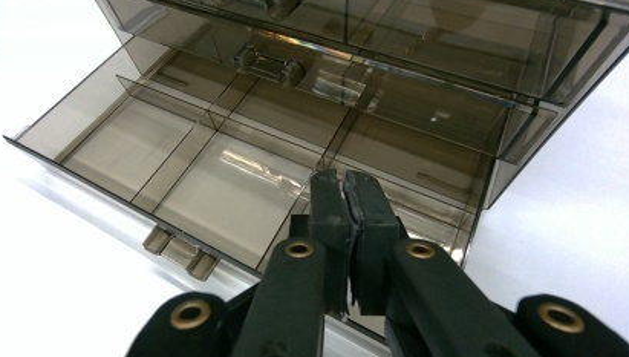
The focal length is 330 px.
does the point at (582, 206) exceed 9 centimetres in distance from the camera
yes
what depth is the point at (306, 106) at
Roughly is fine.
21 centimetres
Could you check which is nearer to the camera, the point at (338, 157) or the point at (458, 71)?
the point at (458, 71)
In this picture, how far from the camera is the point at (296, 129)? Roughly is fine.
20 centimetres
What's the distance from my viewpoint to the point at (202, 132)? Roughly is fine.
20 centimetres
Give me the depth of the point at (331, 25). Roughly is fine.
13 centimetres
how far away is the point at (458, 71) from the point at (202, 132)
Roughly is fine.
15 centimetres
